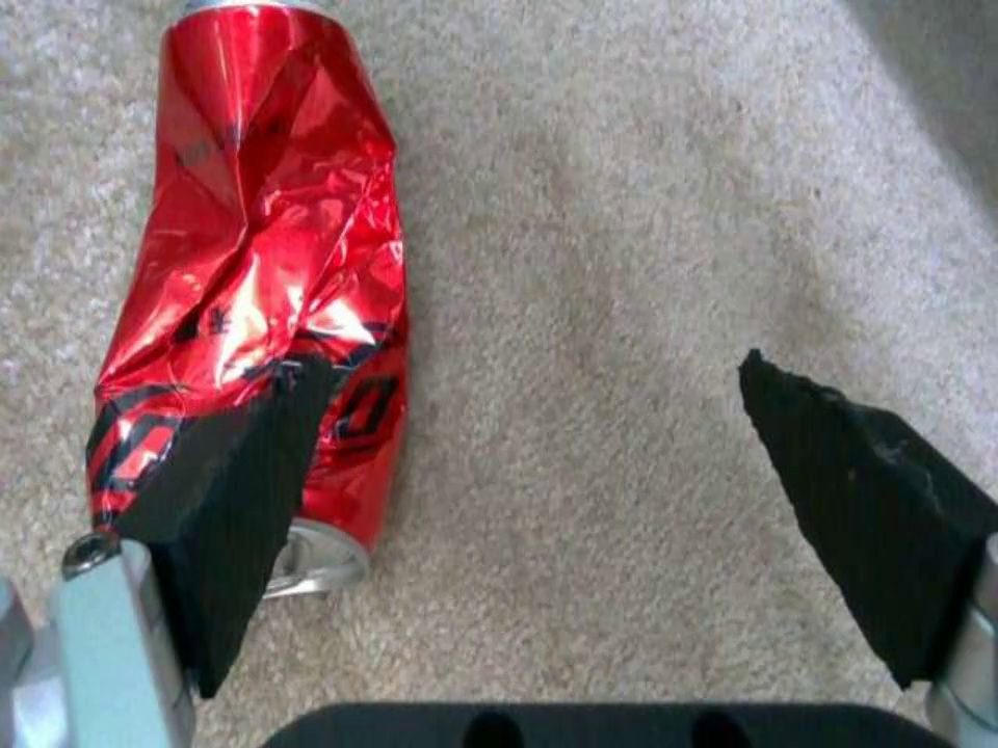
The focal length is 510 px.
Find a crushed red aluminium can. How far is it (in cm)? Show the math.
Pixel: (271, 263)
Edges: (136, 272), (406, 324)
Size in pixels = √((406 − 136)² + (324 − 272)²) = 275 px
True size ≈ 7.8 cm
Distance = focal length × true size ÷ size in pixels = 510 × 7.8 ÷ 275 = 14.5 cm
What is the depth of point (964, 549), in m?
0.072
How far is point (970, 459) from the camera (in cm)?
22.9
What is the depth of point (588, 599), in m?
0.177
